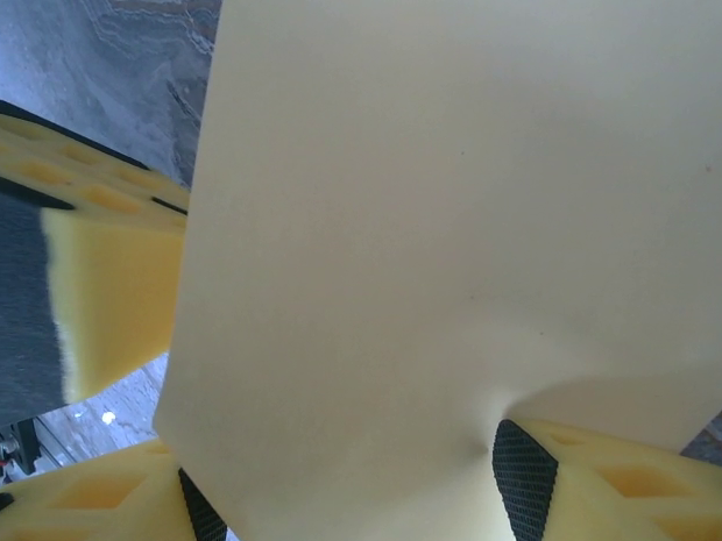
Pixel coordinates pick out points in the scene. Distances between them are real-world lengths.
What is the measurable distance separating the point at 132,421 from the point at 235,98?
0.17 metres

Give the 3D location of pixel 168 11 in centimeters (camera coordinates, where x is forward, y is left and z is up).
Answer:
(11.3, 4.8, 6.5)

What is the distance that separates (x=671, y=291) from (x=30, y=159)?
0.367ft

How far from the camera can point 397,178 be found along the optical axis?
8.7 cm

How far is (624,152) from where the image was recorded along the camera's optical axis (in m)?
0.07

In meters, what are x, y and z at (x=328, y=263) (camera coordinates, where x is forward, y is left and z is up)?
(0.103, 0.007, 0.002)

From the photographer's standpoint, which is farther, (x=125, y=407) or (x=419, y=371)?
(x=125, y=407)

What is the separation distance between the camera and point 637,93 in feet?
0.20

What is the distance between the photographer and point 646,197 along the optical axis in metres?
0.07

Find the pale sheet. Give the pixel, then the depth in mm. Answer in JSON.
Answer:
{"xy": [455, 221], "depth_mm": 83}

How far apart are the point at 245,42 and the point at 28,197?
0.06 m

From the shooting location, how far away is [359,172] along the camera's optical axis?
93 mm

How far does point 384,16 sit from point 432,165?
0.090 ft

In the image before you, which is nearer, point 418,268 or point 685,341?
point 685,341

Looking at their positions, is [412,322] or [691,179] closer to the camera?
[691,179]

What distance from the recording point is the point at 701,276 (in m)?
0.07

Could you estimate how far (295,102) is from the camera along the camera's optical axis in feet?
0.32

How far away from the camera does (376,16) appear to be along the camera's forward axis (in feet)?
0.26
